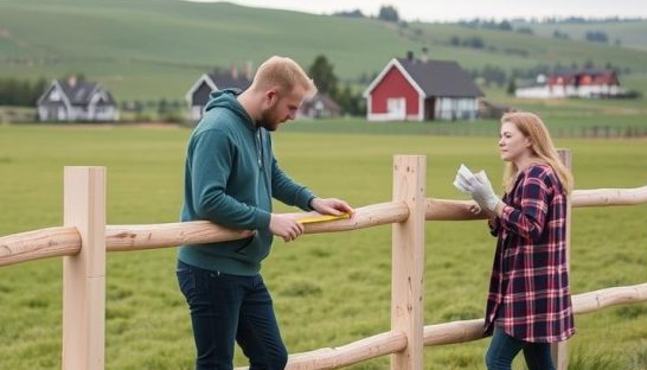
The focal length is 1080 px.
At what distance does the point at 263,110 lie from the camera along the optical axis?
185 inches

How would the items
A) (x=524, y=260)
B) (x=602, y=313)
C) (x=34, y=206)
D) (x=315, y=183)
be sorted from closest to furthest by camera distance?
1. (x=524, y=260)
2. (x=602, y=313)
3. (x=34, y=206)
4. (x=315, y=183)

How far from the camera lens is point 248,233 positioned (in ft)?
15.6

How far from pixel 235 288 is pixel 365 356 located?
3.80 ft

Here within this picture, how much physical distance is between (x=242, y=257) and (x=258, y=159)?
47cm

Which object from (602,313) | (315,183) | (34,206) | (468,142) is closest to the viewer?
(602,313)

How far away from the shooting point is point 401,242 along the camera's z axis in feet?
19.2

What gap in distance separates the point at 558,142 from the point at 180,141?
71.9 ft

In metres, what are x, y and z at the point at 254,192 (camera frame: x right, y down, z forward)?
(-0.31, 0.03, 4.80)

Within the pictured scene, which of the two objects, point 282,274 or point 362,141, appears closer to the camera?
point 282,274

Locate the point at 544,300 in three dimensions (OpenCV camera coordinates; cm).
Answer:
(117, 62, 583)

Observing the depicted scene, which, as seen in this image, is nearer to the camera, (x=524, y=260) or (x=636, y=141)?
(x=524, y=260)

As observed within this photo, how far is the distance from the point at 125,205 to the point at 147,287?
1196 cm

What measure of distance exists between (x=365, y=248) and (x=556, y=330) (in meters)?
15.0

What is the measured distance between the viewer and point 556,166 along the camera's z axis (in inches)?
228

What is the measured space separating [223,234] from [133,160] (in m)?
42.6

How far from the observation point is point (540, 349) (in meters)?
5.92

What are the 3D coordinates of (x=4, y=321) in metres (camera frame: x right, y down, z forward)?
(-3.81, 1.64, 12.62)

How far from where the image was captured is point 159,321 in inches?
499

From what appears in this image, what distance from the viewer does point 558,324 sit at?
5826 millimetres

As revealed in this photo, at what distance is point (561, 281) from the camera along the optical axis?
5892 mm

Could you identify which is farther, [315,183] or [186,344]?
[315,183]

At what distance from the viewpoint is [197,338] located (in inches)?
187
